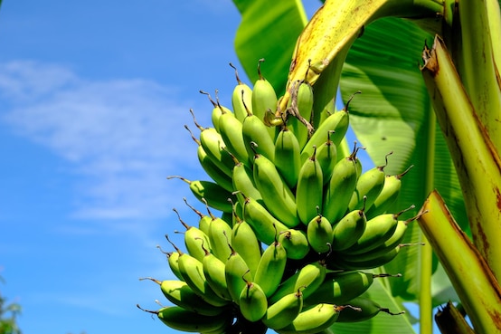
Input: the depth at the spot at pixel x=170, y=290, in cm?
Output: Its depth is about 137.6 cm.
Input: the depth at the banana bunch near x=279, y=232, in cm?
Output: Its depth is about 134.0 cm.
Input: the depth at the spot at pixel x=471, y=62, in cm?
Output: Its depth is about 165.8 cm.
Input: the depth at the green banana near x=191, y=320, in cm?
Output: Its depth is about 136.7 cm.
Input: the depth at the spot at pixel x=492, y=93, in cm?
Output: Its depth is about 164.2 cm.
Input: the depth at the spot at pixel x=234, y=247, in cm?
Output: Its depth is about 131.8 cm.
